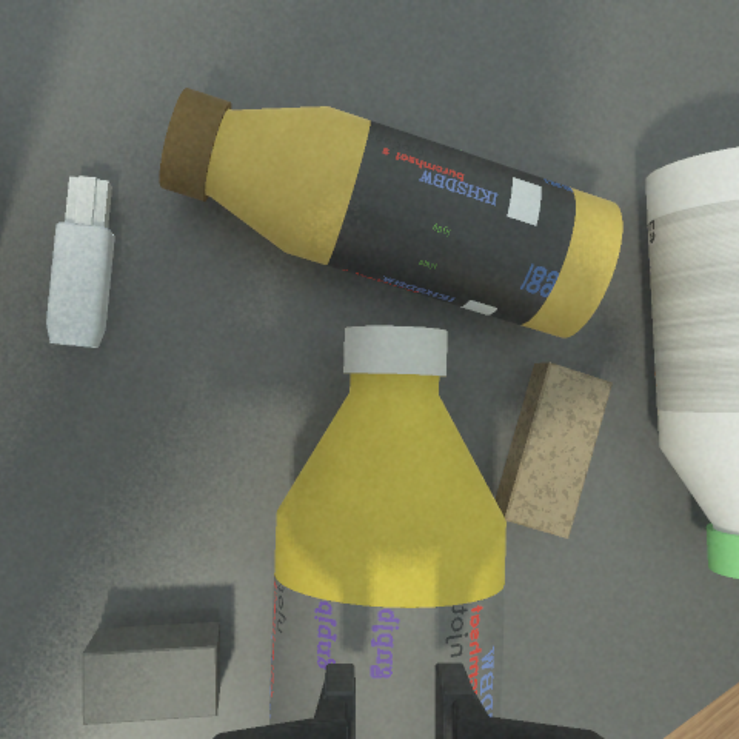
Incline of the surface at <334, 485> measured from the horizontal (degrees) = 52
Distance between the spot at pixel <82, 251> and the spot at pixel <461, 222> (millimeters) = 114
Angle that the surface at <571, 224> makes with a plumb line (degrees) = 75
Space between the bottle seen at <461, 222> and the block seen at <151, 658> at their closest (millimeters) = 118
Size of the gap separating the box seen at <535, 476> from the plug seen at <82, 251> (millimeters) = 139
